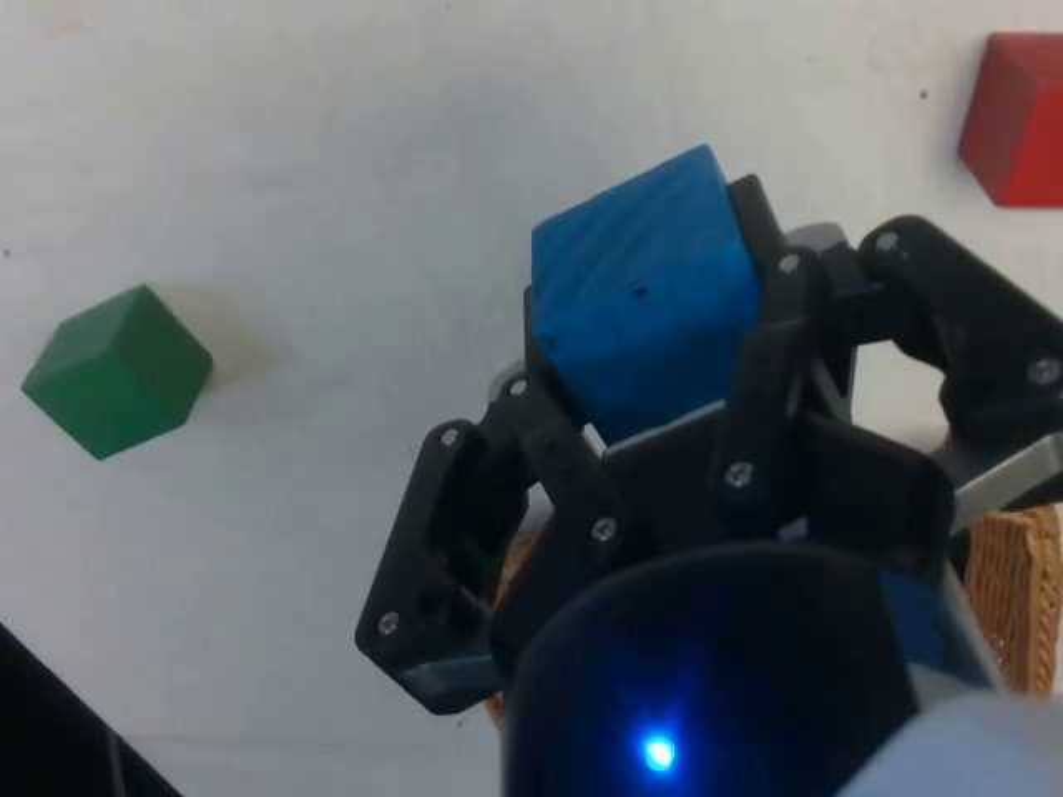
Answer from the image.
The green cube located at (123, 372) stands 5.1 cm high.
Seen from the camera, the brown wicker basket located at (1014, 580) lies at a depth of 51.9 cm.
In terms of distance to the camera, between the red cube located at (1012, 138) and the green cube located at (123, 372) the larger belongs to the green cube.
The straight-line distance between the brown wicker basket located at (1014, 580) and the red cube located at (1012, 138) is 25.2 cm.
